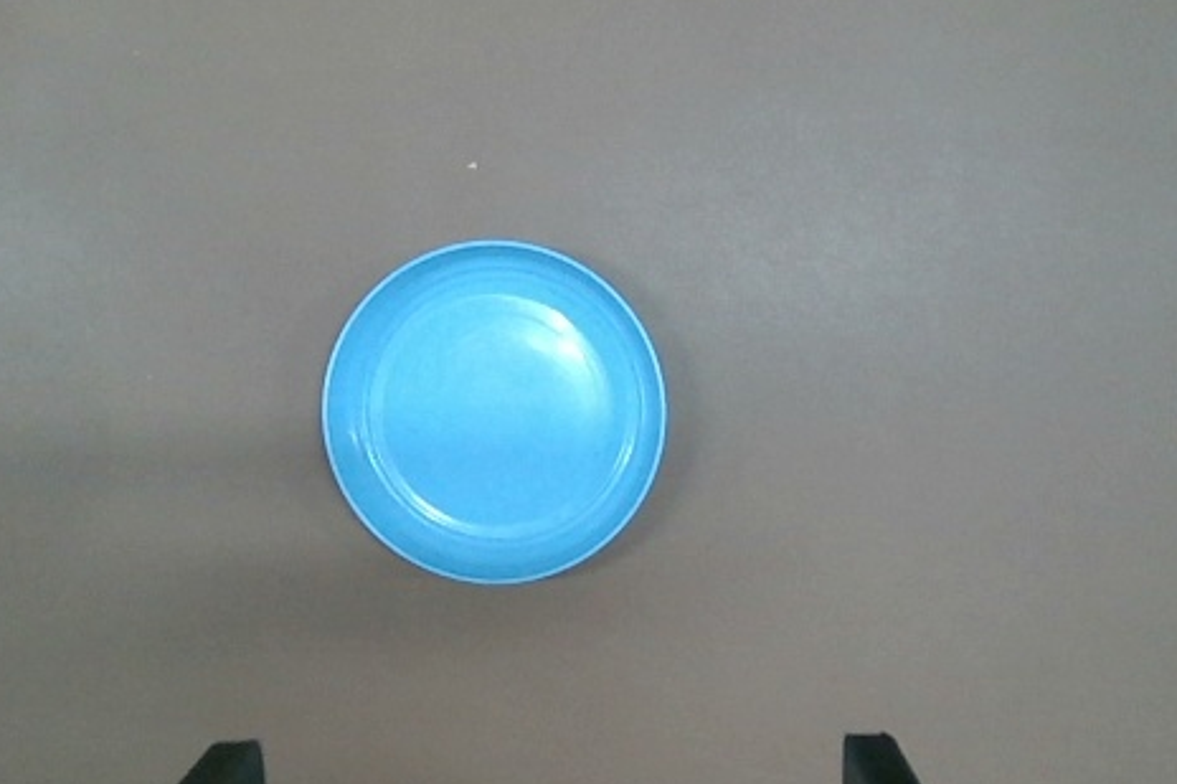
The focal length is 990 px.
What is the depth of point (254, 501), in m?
0.589
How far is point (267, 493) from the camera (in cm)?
58.8
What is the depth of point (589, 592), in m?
0.589
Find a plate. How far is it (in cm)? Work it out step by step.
Pixel: (493, 399)
Edges: (323, 412), (665, 412)
Apparent span = 665 - 323 = 342 px
True span ≈ 19.7 cm
Depth = focal length · true span / apparent span = 990 · 19.7 / 342 = 57.0 cm
